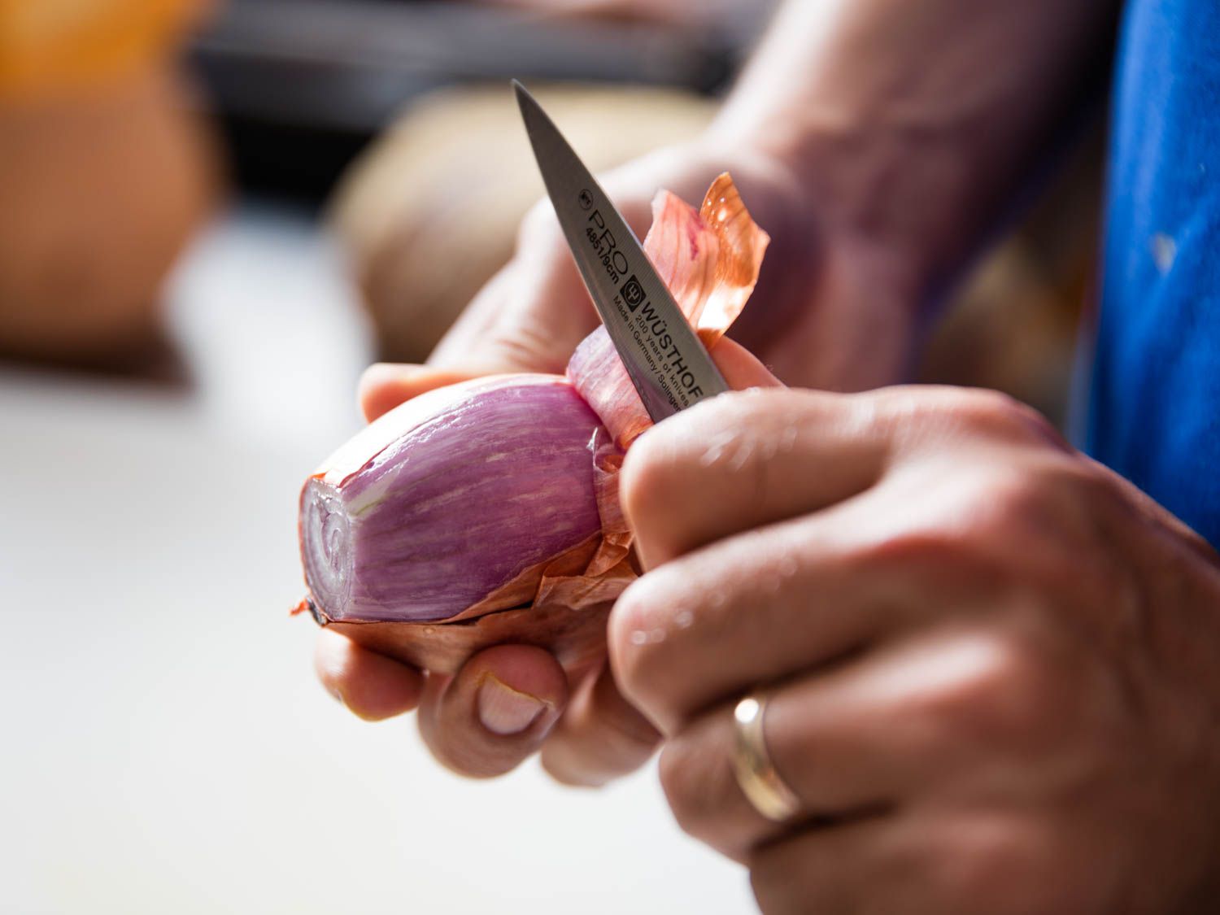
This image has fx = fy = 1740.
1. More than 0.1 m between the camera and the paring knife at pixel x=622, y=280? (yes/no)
Yes.
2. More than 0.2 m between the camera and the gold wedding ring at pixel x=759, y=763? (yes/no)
Yes.
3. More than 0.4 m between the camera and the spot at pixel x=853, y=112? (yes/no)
Yes.
